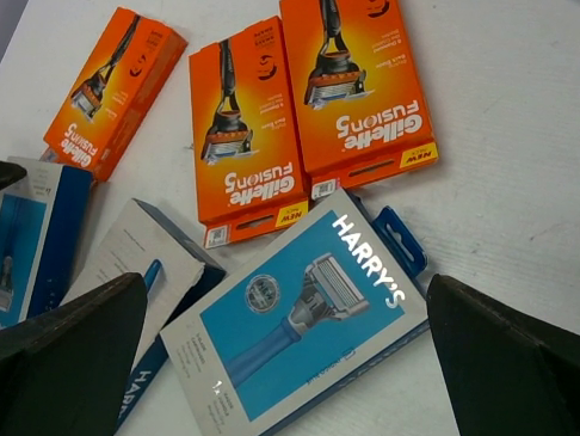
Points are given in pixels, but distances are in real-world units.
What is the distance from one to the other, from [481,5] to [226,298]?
11.79 inches

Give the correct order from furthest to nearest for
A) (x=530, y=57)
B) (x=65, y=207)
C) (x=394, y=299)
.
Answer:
1. (x=65, y=207)
2. (x=530, y=57)
3. (x=394, y=299)

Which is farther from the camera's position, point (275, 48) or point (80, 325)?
point (275, 48)

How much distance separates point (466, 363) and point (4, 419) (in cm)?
9.9

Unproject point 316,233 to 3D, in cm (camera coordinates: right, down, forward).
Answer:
(1.9, 1.1, 33.8)

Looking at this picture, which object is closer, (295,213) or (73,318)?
(73,318)

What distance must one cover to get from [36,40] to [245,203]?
460mm

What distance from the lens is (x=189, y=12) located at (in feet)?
1.668

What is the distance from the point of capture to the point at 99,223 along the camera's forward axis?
48.7cm

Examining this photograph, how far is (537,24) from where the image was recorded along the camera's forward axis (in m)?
0.340

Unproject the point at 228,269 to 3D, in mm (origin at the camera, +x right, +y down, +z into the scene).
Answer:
(-53, 44, 404)

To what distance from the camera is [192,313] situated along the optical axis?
367 millimetres

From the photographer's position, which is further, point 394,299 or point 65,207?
point 65,207

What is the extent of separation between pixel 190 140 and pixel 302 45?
0.470 ft

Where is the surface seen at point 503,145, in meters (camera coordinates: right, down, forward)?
(0.150, -0.051, 0.330)

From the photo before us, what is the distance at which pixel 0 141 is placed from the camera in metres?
0.609

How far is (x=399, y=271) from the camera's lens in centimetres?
30.5

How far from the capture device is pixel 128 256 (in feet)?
1.356

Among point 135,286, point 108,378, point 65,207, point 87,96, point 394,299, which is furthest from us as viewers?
point 87,96

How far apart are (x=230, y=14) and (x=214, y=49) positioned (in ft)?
0.202

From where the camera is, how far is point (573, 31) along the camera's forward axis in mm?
328

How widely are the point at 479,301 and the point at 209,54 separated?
393 mm

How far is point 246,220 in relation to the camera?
1.270 ft
